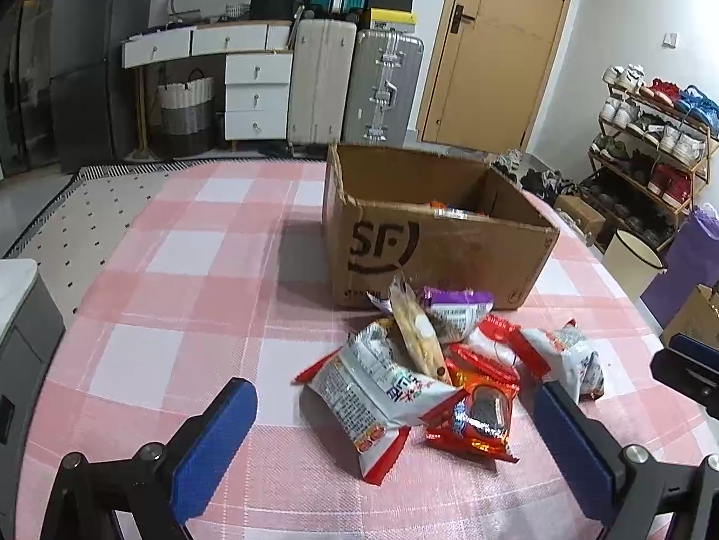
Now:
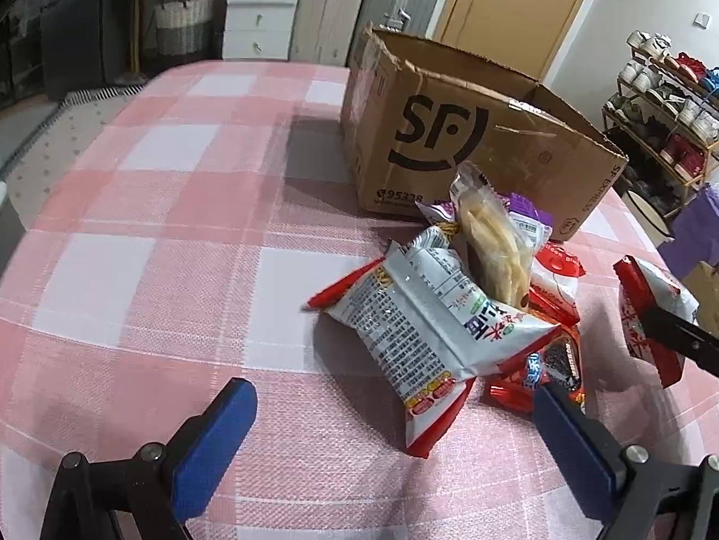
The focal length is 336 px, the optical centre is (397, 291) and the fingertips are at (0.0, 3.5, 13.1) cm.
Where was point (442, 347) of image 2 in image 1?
[373, 407]
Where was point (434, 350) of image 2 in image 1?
[368, 409]
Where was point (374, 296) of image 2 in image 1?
[332, 374]
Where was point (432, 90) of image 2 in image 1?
[371, 215]
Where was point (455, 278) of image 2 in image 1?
[381, 361]
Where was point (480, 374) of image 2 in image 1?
[409, 424]
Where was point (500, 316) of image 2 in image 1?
[412, 385]
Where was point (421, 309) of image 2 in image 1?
[359, 383]
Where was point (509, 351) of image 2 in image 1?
[422, 408]
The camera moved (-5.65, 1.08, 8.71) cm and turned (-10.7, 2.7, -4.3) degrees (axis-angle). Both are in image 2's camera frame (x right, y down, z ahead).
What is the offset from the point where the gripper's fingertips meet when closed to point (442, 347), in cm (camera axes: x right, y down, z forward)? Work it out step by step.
In image 1: (373, 407)
Lens distortion: small
With the camera's turn undone = (373, 407) rotated by (10.7, -2.7, 4.3) degrees = (352, 338)
Disparity in x = 352 - 442 = -90 px
Pixels from centre = 352 - 397 = -45 px
Depth = (focal length * move right - pixels from centre * move ahead) / disparity = (336 * (-5.65) - (-45) * 8.71) / (-90) = (-1898.4 - (-391.95)) / (-90) = -1506.45 / (-90) = 16.7 cm
Right of the camera = (x - centre x) * depth / focal length = (442 - 397) * 16.7 / 336 = 2.2 cm
Down from the camera = (y - centre y) * depth / focal length = (347 - 291) * 16.7 / 336 = 2.8 cm
Offset = (right, down, depth) - fingertips = (2.2, 2.8, 16.7) - (0.0, 3.5, 13.1) = (2.2, -0.7, 3.6) cm
Between the fingers? no
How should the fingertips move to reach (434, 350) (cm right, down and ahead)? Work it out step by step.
In image 1: (368, 409)
Lens distortion: small
With the camera's turn undone = (368, 409) rotated by (10.7, -2.7, 4.3) degrees = (347, 340)
Disparity in x = 347 - 434 = -87 px
Pixels from centre = 347 - 397 = -50 px
Depth = (focal length * move right - pixels from centre * move ahead) / disparity = (336 * (-5.65) - (-50) * 8.71) / (-87) = (-1898.4 - (-435.5)) / (-87) = -1462.9 / (-87) = 16.8 cm
Right of the camera = (x - centre x) * depth / focal length = (434 - 397) * 16.8 / 336 = 1.9 cm
Down from the camera = (y - centre y) * depth / focal length = (350 - 291) * 16.8 / 336 = 3.0 cm
Offset = (right, down, depth) - fingertips = (1.9, 3.0, 16.8) - (0.0, 3.5, 13.1) = (1.9, -0.5, 3.7) cm
Between the fingers? no
